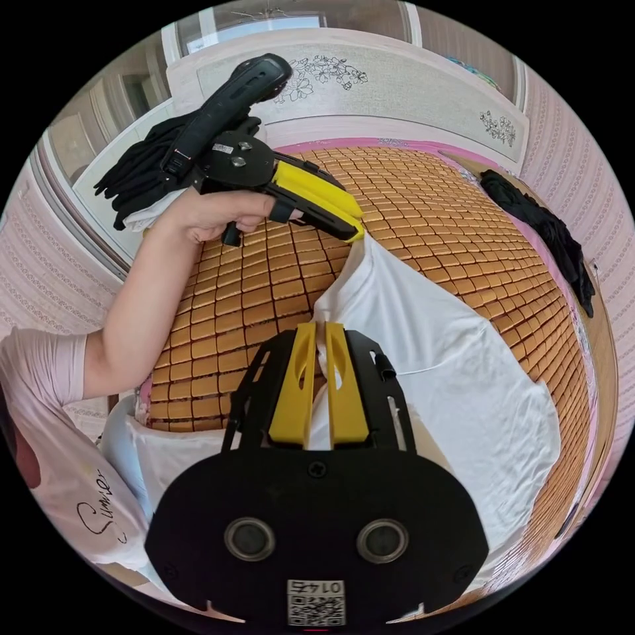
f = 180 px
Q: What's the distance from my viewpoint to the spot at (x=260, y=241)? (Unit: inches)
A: 9.6 inches
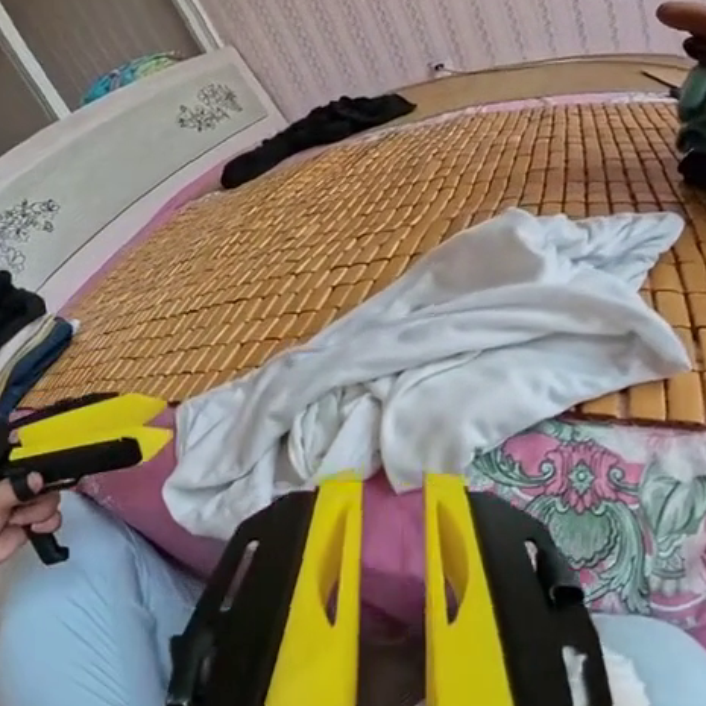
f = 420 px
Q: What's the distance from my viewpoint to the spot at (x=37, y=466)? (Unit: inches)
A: 8.9 inches
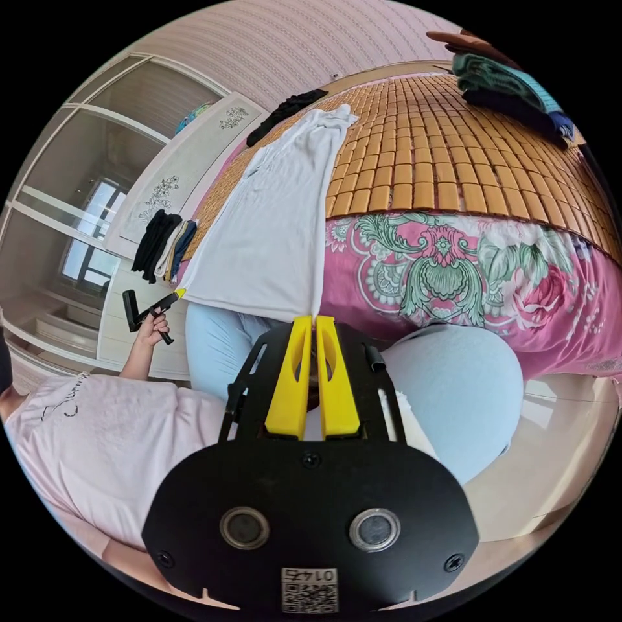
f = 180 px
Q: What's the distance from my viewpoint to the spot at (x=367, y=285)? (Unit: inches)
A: 6.9 inches
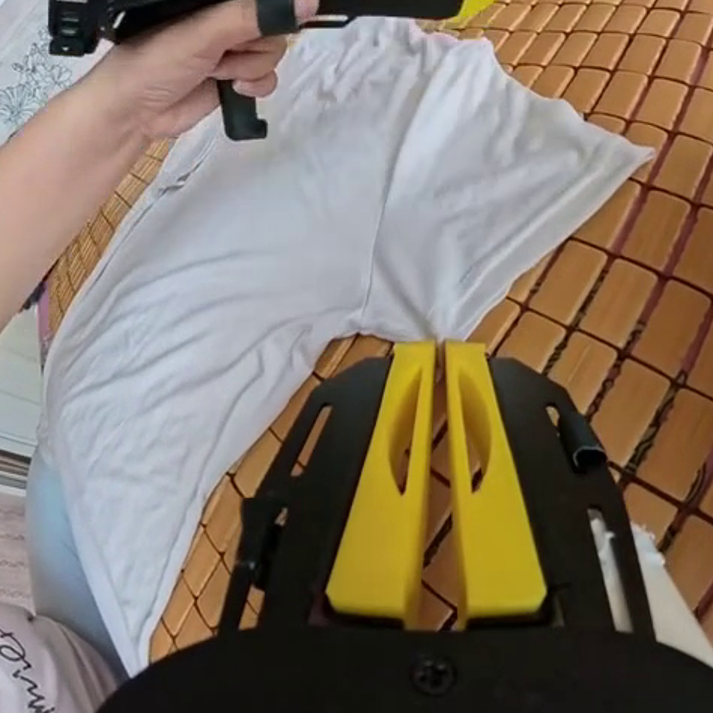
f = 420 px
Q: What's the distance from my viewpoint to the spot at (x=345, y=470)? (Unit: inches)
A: 3.2 inches
